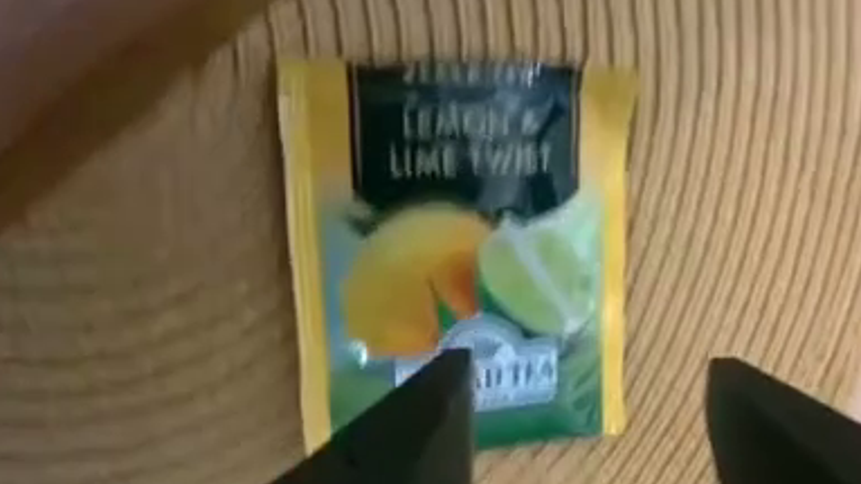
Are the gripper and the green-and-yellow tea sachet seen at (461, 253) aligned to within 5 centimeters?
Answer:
yes
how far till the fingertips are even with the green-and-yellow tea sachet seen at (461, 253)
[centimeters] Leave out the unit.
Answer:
3.5
